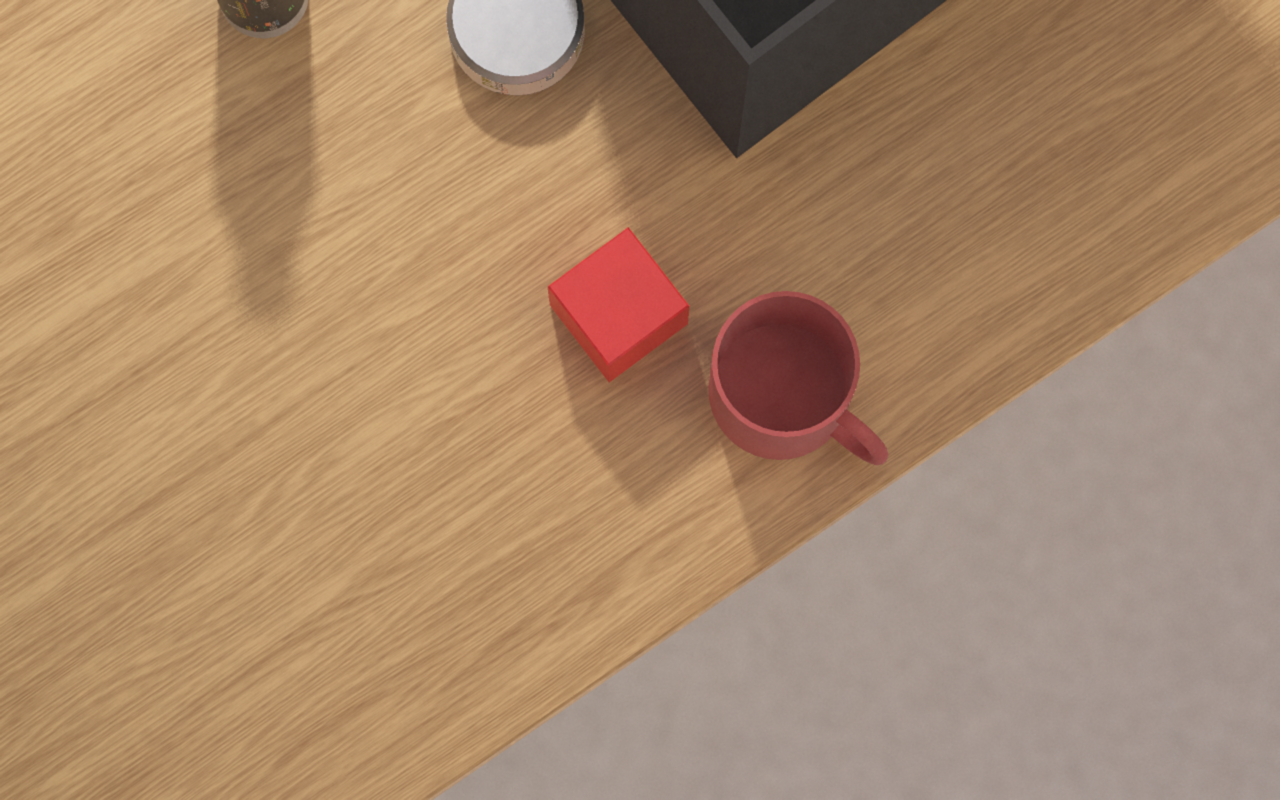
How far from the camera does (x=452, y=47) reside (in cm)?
199.8

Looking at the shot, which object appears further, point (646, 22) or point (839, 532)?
point (839, 532)

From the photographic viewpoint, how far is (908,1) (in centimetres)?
194.6

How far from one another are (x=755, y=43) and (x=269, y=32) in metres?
0.30

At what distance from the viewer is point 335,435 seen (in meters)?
1.98

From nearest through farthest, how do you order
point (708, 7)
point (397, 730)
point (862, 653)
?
point (708, 7) → point (397, 730) → point (862, 653)

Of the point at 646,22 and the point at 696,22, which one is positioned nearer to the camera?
the point at 696,22

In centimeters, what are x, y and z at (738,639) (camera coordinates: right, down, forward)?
(8.8, 21.5, 290.2)

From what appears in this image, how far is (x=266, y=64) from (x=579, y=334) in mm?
268

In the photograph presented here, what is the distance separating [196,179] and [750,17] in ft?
1.18

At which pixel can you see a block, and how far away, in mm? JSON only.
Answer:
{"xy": [618, 304], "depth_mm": 1933}

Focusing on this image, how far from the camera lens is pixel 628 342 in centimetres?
192.9

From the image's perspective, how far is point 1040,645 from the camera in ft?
9.52

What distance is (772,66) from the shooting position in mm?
1840

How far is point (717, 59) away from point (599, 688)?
113.3cm

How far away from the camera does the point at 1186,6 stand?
2.03 metres

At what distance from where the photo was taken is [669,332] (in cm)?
197.1

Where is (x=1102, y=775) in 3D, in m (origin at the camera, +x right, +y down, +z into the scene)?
(0.412, 0.335, 2.883)
